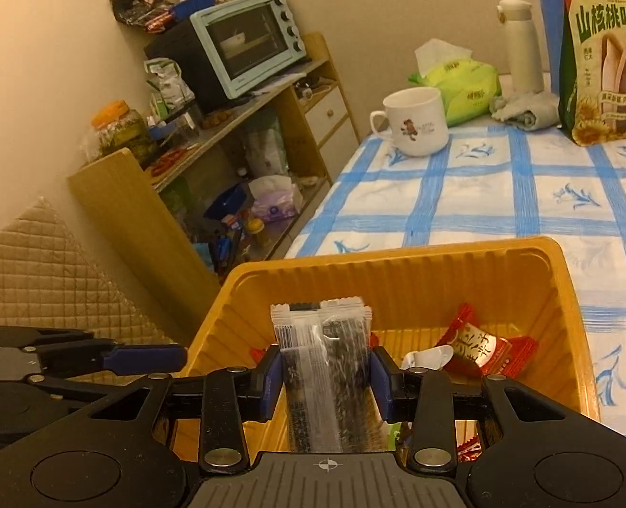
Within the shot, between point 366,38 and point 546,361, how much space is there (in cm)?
124.7

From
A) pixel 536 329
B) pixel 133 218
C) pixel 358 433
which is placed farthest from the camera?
pixel 133 218

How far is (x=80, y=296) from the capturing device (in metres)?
0.71

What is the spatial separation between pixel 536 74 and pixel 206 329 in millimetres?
699

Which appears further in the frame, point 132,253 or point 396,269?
point 132,253

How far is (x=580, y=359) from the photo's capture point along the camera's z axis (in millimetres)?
146

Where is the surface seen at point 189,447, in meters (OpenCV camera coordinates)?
(-0.090, 0.137, 0.218)

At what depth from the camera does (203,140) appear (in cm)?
80.3

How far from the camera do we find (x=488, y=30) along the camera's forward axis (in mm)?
879

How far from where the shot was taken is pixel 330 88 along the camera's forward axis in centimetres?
122.7

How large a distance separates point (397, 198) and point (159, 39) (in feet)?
3.11

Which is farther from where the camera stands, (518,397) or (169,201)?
(169,201)

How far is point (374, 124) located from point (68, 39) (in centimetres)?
99.4

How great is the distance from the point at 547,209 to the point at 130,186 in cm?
74.7

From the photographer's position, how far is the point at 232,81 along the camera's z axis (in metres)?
0.94

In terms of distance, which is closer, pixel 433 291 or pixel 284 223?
pixel 433 291

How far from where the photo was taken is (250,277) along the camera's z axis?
1.035ft

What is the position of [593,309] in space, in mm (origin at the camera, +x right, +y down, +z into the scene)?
(228, 43, 222)

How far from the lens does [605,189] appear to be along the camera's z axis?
0.31 meters

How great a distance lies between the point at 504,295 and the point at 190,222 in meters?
1.02

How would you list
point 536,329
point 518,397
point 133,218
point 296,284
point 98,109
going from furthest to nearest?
point 98,109, point 133,218, point 296,284, point 536,329, point 518,397

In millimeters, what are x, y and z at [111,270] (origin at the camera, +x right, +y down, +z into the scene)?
(-625, 47, 980)

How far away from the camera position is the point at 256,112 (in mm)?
1131
